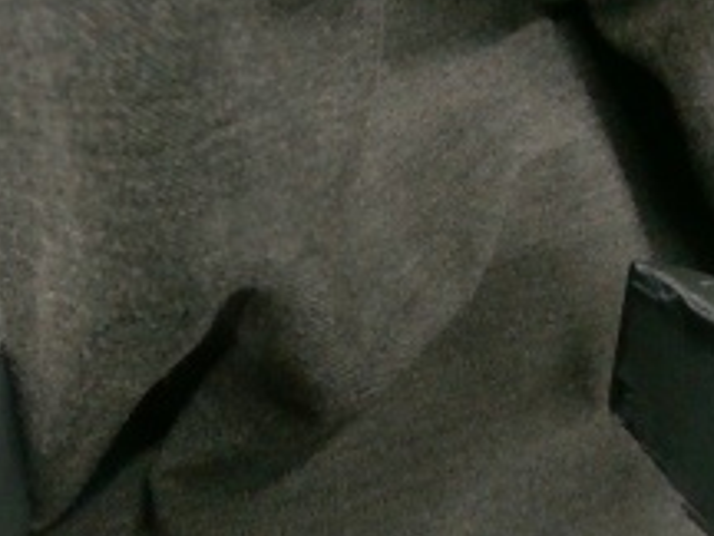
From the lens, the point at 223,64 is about 2.9 inches away.
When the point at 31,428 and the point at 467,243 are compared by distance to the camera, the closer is the point at 31,428.
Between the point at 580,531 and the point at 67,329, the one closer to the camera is the point at 67,329.
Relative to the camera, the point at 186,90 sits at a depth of 2.9 inches.
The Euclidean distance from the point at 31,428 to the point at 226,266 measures 1.1 inches.
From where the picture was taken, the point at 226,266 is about 3.2 inches away.
